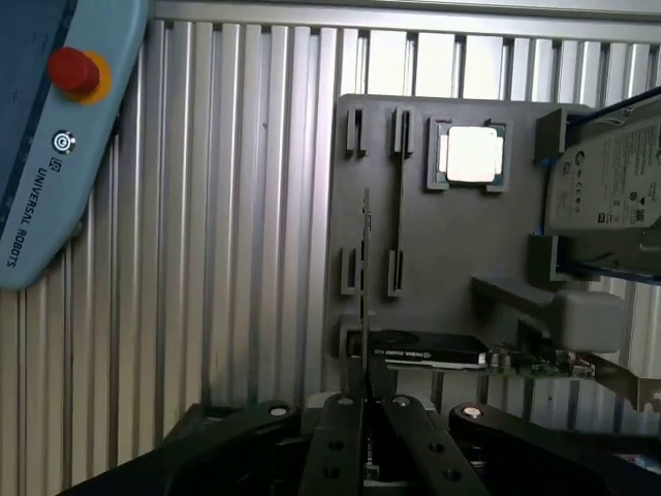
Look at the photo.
Would turning the camera to the left make the red button at (72, 69) drift toward the edge of the frame?
no
In a per-half count of items, which half's total, right or left, does the square silver processor add to?
right
Dragging a cursor across the photo from the right edge to the left edge, which would it pass first, the square silver processor or the red button at (72, 69)?
the square silver processor
